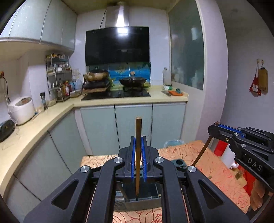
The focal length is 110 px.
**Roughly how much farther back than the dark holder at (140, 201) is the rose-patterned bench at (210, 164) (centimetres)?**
18.0

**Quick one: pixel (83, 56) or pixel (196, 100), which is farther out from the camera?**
pixel (83, 56)

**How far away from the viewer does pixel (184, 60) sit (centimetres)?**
101.0

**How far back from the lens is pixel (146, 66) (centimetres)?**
138.9

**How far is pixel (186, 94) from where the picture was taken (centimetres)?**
103.9

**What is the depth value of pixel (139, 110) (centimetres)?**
103.1

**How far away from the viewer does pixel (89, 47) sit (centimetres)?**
108.7

